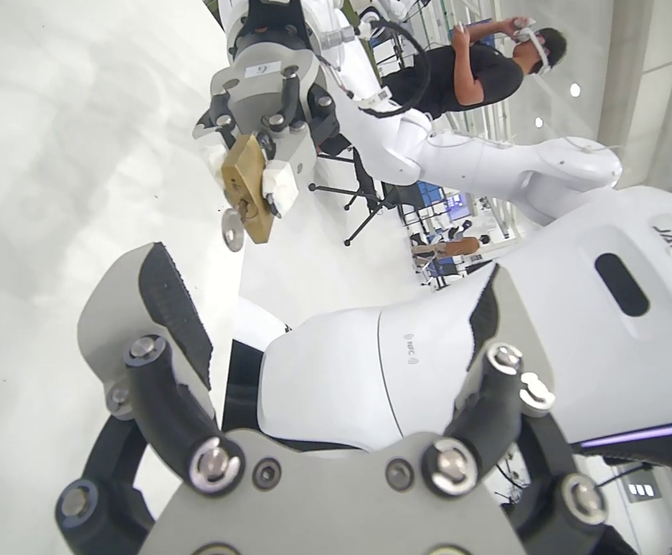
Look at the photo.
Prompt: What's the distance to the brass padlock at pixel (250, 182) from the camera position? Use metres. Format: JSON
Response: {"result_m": 0.141}

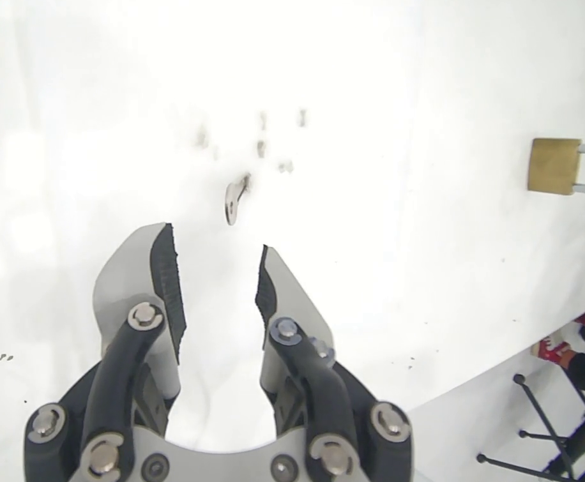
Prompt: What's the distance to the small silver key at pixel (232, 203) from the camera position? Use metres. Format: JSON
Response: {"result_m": 0.159}

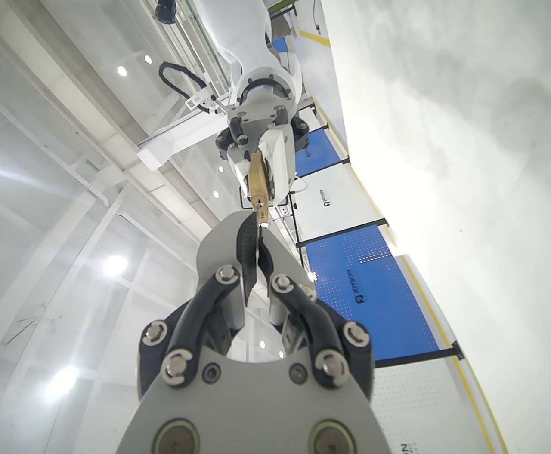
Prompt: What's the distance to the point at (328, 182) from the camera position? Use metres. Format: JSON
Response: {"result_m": 3.178}

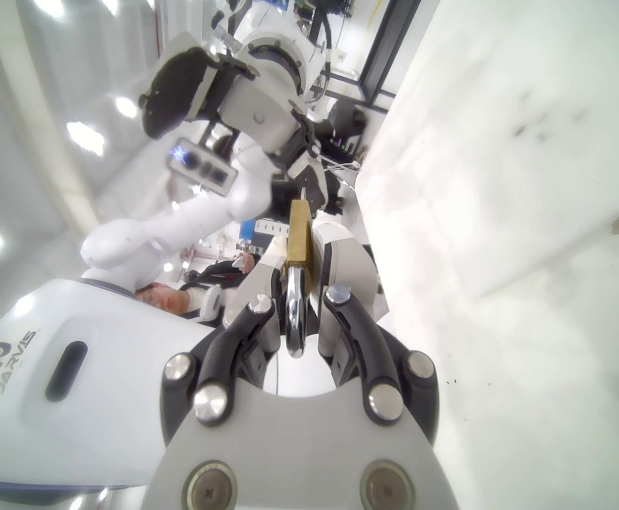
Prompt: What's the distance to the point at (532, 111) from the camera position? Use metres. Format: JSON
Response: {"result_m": 0.181}

